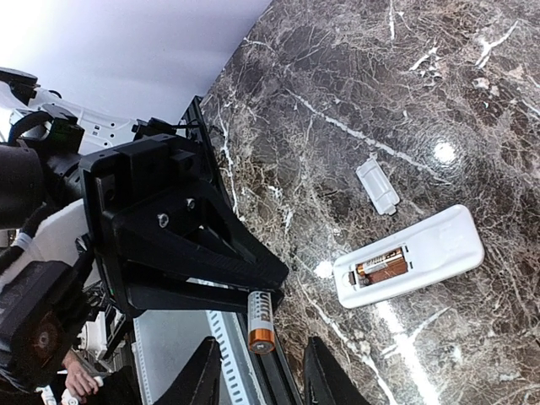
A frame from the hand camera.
[request] Taking depth into account, what's the distance between the spot at pixel <229, 266> and the loaded battery located at <384, 266>? (Unit: cm) Roughly is fine. Tell me briefly.
[reply] It comes to 15 centimetres.
[request] Which one is more in the foreground, the small cover located at <377, 186> or the loaded battery located at <384, 266>? Tell me briefly.
[reply] It's the loaded battery.
[request] From where this photo was taken, how far away is the spot at pixel <229, 266>? (Unit: cm) Roughly is fine. Tell me briefly.
[reply] 12 centimetres, roughly.
[request] 10 centimetres — is the white remote located at <422, 251> closer than that to the camera? (yes/no)
[reply] No
[request] Of the two, the spot at pixel <265, 382> and the spot at pixel <21, 204>, which is closest to the camera? Tell me briefly.
[reply] Closer: the spot at pixel <21, 204>
